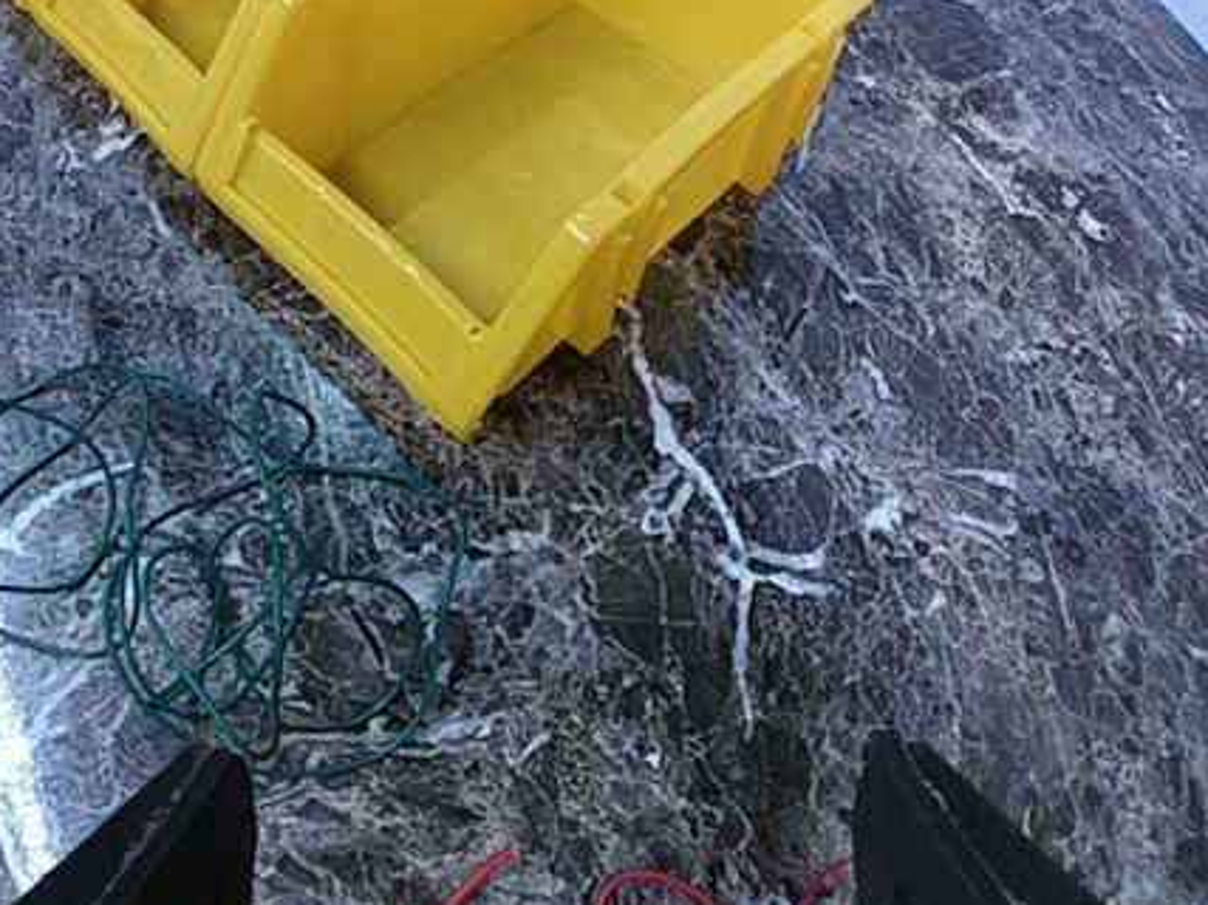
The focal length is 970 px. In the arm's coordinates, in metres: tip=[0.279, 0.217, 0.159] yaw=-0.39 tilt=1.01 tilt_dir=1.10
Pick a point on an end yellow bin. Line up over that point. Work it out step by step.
End yellow bin: at (504, 80)
Spot straight below the gripper: (486, 832)
Error right in the picture ≈ 0.000 m
Error up in the picture ≈ 0.249 m
Picture right, in the arm's axes = (cos(yaw), sin(yaw)) = (cos(-0.39), sin(-0.39)) = (0.925, -0.380)
Picture up, in the arm's axes = (-sin(yaw), cos(yaw)) = (0.380, 0.925)
Move = error right · picture right + error up · picture up = 0.000 · (0.925, -0.380) + 0.249 · (0.380, 0.925) = (0.095, 0.230) m
Goal = tip + move = (0.279, 0.217) + (0.095, 0.230) = (0.374, 0.447) m
Distance to move = √(0.095² + 0.230²) = 0.249 m
Lined up before the move (within 0.02 m)? 0.249 ≥ 0.02, so no
